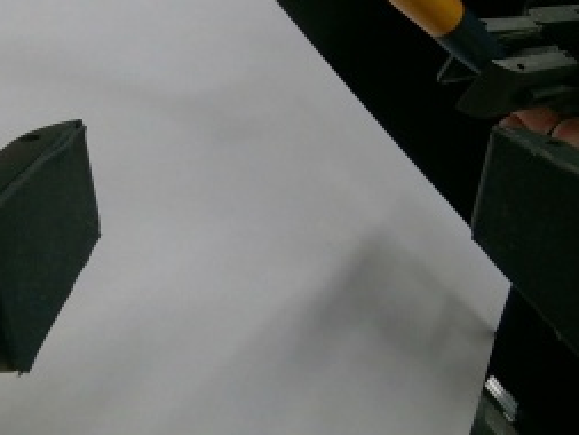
From the camera, how far is point (442, 417)? Answer in cm. 30.9 centimetres.
From the camera, how far is point (177, 117)? Answer in cm. 30.1 centimetres.
How long would a straight line from point (442, 417) to point (17, 204) be? Answer in cm. 29.9 centimetres.
camera distance: point (37, 184) less than point (92, 28)? (yes/no) Yes.
between point (463, 44) and point (330, 127) which is further from camera Point (330, 127).
What is the true 3D distance from point (330, 127) to point (92, 28)? Answer in cm. 22.4 centimetres.
How far do you reckon point (37, 184) is from point (463, 44)? Answer in cm. 14.7 centimetres.
Tell me how far into the scene point (17, 204) sits, measured from the camera. Answer in cm. 7.0 centimetres.
